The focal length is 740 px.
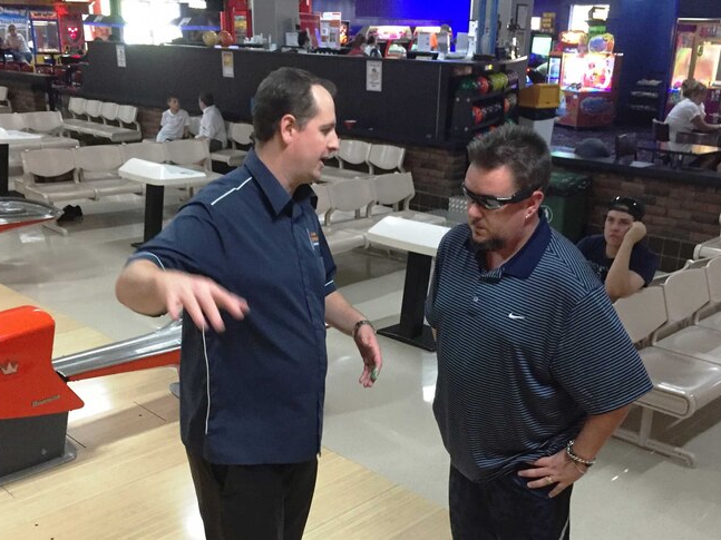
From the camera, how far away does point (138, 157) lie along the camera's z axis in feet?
26.3

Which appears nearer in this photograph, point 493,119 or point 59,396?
point 59,396

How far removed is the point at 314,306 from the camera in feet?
6.00

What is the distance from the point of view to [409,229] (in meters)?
5.10

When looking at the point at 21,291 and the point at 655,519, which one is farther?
the point at 21,291

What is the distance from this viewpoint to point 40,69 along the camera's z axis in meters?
17.7

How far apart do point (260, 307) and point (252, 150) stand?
40cm

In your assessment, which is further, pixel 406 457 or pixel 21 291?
pixel 21 291

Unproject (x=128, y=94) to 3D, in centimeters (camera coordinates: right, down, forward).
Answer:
(-368, -280, 1189)

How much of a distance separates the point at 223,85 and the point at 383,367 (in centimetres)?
657

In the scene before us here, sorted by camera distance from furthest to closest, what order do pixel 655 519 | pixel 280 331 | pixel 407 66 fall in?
pixel 407 66 > pixel 655 519 > pixel 280 331

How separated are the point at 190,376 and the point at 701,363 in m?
2.93

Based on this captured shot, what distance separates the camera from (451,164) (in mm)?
7636

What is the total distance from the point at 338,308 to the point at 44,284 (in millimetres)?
4639

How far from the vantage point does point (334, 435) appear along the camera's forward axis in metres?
3.85

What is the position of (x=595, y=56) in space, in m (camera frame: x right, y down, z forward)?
(5.05, -4.60, 15.82)

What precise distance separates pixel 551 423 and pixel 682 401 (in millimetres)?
1844

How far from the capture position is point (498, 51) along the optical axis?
876 centimetres

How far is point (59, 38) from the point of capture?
21804 mm

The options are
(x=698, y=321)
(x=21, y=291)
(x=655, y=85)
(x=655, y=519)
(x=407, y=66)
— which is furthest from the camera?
(x=655, y=85)

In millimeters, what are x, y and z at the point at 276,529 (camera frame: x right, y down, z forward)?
(-212, 659, 1889)

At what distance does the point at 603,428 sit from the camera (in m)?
1.78

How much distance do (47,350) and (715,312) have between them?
3991 mm
